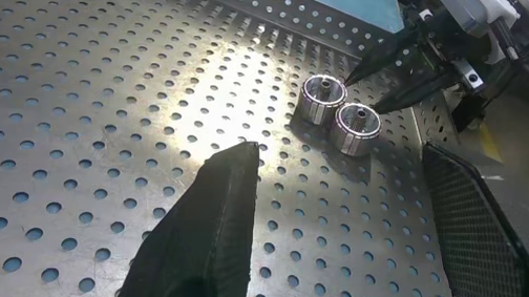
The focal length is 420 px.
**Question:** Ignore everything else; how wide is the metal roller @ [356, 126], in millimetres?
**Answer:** Approx. 33 mm

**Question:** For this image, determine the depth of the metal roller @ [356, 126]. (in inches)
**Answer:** Approx. 12.4 in

